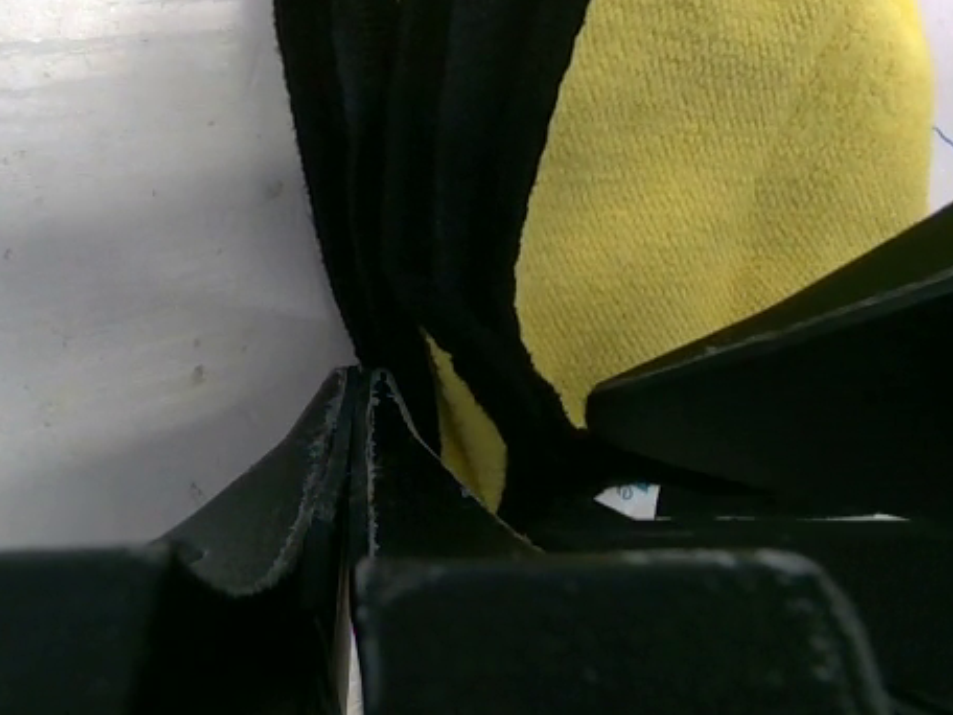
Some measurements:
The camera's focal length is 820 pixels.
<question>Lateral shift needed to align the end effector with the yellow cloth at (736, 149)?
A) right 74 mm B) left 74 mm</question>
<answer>A)</answer>
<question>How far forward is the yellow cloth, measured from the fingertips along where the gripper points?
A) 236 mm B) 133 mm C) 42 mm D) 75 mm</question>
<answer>C)</answer>
